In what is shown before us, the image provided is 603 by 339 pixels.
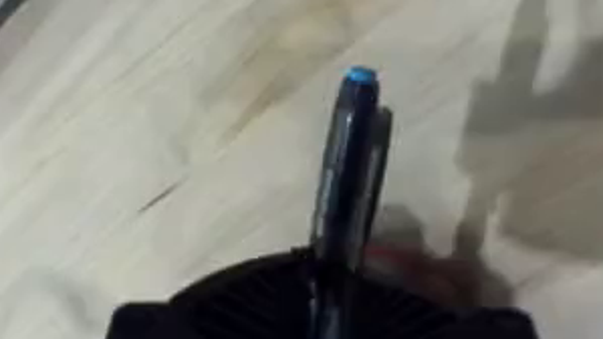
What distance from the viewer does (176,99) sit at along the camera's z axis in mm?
391

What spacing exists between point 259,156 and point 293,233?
4.2cm

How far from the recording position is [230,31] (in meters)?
0.368

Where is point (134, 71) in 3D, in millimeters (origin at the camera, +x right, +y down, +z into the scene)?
(-89, -52, 400)

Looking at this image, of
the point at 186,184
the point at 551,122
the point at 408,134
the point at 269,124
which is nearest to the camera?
the point at 551,122

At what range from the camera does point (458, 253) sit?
0.333m

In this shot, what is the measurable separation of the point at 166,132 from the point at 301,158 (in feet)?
0.267

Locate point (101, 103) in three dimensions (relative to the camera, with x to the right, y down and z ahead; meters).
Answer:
(-0.111, -0.036, 0.415)

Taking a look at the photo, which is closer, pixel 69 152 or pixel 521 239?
pixel 521 239

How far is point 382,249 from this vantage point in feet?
1.095

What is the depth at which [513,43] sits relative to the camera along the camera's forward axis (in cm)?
30.7

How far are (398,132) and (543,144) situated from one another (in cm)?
6.4

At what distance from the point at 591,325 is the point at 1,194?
0.353 meters

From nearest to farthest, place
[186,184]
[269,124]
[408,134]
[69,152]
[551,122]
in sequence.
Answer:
[551,122], [408,134], [269,124], [186,184], [69,152]

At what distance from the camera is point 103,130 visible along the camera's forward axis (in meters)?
0.417

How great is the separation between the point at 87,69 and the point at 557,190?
0.847ft

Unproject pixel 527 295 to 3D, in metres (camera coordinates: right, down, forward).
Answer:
(0.100, 0.056, 0.322)

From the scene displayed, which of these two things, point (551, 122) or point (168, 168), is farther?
point (168, 168)

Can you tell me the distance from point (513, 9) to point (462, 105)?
4.5 centimetres

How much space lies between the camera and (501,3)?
1.005 feet

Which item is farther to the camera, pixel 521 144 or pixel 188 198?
pixel 188 198

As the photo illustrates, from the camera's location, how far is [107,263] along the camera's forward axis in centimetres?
43.5

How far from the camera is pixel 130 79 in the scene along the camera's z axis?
1.321ft
